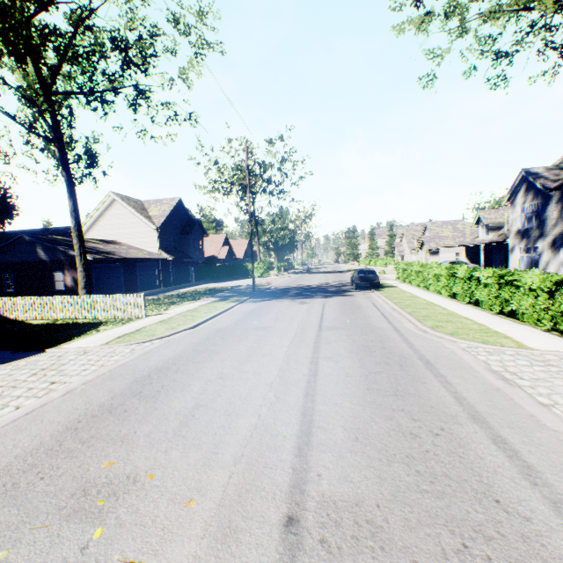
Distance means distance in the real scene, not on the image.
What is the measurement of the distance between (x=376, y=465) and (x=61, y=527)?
3.56 m

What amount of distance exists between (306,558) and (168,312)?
1422 cm

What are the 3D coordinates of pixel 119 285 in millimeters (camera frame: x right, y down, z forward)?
(-15054, 367, 26109)

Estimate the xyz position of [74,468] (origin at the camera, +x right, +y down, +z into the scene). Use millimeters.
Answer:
(-2781, 2510, 3779)

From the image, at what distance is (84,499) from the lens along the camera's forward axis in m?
3.27

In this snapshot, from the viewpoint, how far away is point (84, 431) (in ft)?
15.1

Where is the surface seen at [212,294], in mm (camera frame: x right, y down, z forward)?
(-5880, 1086, 23969)

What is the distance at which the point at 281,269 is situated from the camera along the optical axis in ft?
185

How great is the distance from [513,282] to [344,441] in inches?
377

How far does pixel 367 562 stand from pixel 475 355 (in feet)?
20.6

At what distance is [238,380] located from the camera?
6.32 m

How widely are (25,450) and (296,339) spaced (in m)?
6.68

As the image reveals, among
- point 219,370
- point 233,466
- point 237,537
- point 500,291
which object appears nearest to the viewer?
point 237,537

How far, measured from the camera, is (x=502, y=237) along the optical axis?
27.6 meters

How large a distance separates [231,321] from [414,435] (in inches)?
377

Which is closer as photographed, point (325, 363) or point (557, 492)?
point (557, 492)

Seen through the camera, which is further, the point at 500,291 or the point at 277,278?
the point at 277,278

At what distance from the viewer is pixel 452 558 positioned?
2.46 m

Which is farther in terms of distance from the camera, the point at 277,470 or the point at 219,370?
the point at 219,370

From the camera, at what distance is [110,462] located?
3.87 m

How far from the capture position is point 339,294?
2017 centimetres

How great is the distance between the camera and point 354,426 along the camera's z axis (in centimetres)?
442

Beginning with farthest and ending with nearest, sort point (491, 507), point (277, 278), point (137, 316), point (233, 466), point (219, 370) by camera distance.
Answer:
point (277, 278) > point (137, 316) > point (219, 370) > point (233, 466) > point (491, 507)
